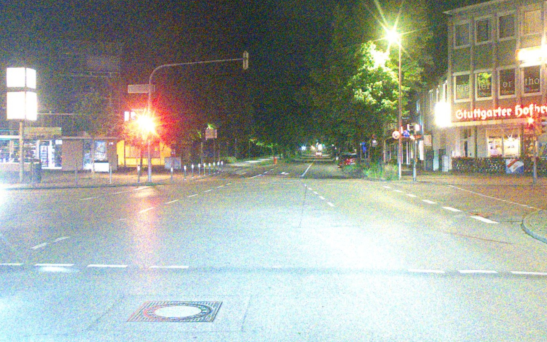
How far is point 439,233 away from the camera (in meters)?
12.1

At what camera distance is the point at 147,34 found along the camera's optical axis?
60350mm

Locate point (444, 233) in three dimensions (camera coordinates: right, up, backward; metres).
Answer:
(3.29, -1.16, -12.05)

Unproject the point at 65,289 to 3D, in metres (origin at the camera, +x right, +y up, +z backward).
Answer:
(-2.30, -1.24, -7.18)

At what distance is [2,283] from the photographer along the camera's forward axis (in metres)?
7.58

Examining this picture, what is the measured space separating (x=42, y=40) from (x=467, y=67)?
1358 inches

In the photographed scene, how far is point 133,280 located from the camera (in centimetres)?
758

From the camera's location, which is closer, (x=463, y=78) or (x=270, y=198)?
(x=270, y=198)

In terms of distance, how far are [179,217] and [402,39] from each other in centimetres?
2767

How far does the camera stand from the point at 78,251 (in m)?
9.77

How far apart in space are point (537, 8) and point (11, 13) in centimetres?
3374

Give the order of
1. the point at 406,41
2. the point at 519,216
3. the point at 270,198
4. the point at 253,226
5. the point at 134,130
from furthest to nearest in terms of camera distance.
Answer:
the point at 134,130, the point at 406,41, the point at 270,198, the point at 519,216, the point at 253,226

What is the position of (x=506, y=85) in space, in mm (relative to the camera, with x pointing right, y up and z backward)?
(13998, 4852, -36997)

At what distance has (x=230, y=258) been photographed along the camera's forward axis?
9220 mm

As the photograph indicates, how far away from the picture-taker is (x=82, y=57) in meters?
52.6

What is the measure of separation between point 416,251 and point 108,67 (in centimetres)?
4696

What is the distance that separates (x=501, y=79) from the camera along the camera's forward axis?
1478 inches

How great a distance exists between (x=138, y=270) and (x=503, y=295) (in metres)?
4.53

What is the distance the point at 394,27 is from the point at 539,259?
32321 mm

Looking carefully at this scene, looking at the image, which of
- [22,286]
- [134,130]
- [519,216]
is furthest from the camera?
[134,130]

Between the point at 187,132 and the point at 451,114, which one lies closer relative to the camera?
the point at 451,114

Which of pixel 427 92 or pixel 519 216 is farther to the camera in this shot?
pixel 427 92

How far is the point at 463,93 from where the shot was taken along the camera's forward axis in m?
39.5
